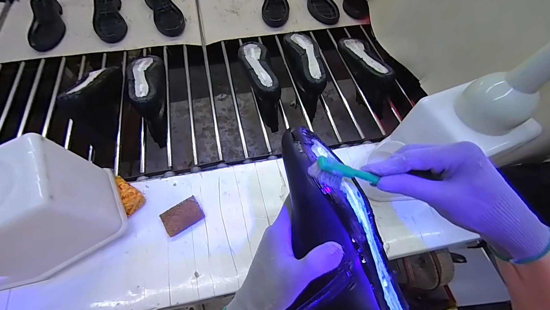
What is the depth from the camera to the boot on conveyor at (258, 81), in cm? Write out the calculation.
Edges: (245, 42), (277, 131)
True span across the line of sight ≈ 26.0 cm
Apparent span = sqrt((277 - 245)^2 + (131 - 42)^2) = 95 px
Focal length ≈ 240 px
Depth = focal length * true span / apparent span = 240 * 26.0 / 95 = 65.7 cm
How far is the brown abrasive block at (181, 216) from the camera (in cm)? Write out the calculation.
Edges: (164, 227), (200, 206)
True span across the line of sight ≈ 7.8 cm
Apparent span = sqrt((200 - 164)^2 + (227 - 206)^2) = 42 px
Depth = focal length * true span / apparent span = 240 * 7.8 / 42 = 44.6 cm
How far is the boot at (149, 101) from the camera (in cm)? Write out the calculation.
Edges: (154, 55), (160, 147)
True span across the line of sight ≈ 23.2 cm
Apparent span = sqrt((160 - 154)^2 + (147 - 55)^2) = 92 px
Depth = focal length * true span / apparent span = 240 * 23.2 / 92 = 60.5 cm
